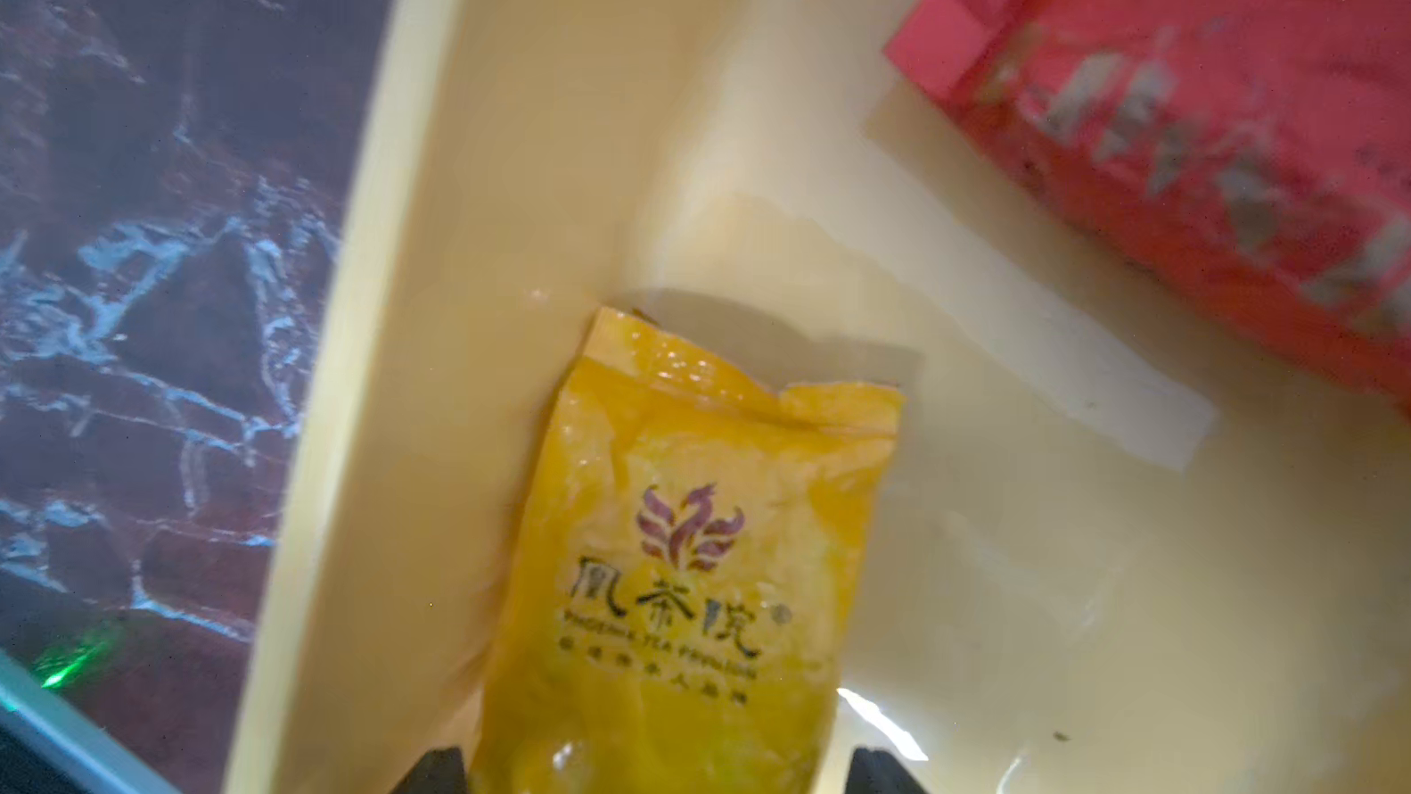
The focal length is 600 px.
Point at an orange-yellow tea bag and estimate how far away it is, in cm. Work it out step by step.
Location: (692, 578)
Opposite edges: (493, 635), (835, 712)
Apparent size = √((835 - 493)² + (712 - 635)²) = 351 px
Real size ≈ 5.4 cm
Depth = focal length × real size / apparent size = 600 × 5.4 / 351 = 9.2 cm
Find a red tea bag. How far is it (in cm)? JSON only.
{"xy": [1247, 142], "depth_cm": 6.9}
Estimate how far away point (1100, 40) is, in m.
0.07
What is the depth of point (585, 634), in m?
0.09
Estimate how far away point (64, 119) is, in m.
0.14
